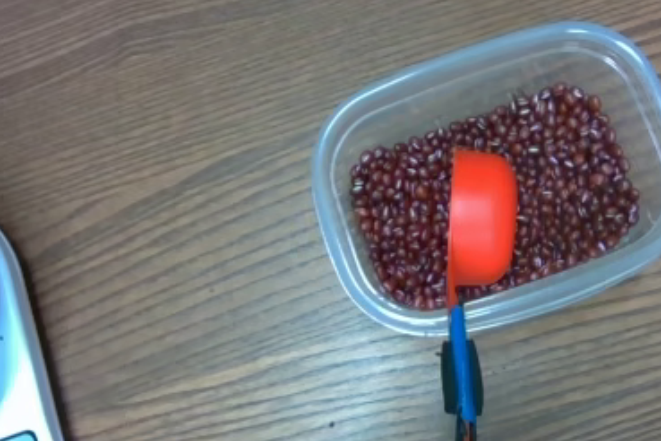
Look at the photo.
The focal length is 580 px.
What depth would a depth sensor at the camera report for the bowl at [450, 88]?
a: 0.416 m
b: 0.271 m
b
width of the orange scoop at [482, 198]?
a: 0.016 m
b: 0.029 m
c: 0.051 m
b
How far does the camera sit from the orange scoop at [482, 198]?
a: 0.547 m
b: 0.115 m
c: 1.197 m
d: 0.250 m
d
